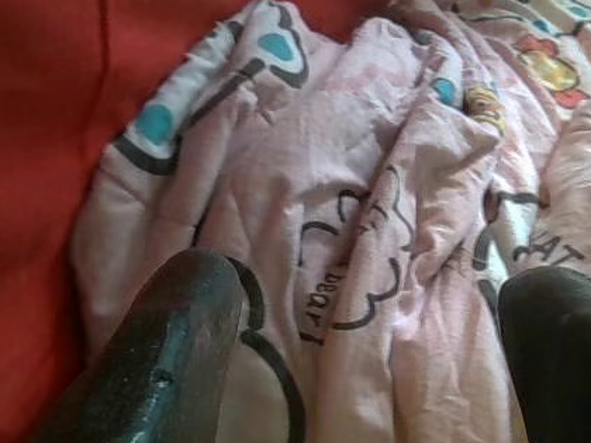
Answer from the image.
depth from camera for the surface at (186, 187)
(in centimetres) 34.9 centimetres or so.
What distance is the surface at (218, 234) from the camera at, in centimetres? Around 34.5 centimetres.
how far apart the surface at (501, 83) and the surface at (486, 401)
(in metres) My estimate is 0.347 metres.
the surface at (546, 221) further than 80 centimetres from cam Nope.
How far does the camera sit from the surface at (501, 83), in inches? Depth: 21.5 inches.
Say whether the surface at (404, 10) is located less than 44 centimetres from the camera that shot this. Nope.
